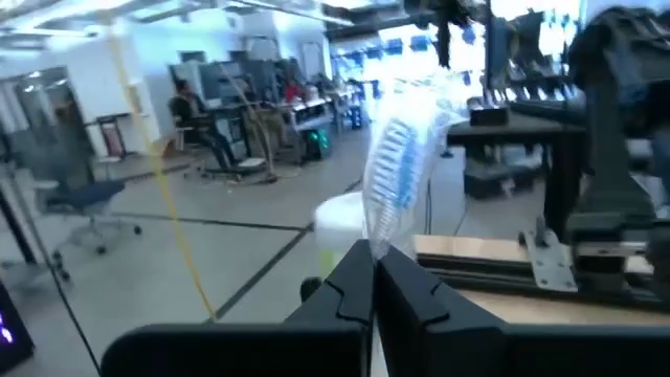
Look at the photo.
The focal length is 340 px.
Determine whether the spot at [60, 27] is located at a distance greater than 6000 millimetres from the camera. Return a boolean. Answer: false
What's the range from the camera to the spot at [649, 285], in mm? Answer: 466 millimetres
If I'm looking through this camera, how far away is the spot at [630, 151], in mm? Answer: 315 millimetres
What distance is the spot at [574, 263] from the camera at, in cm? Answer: 26.5 centimetres
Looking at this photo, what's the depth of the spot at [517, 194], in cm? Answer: 302.0 centimetres
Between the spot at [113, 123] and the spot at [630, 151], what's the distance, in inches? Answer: 224.4 inches
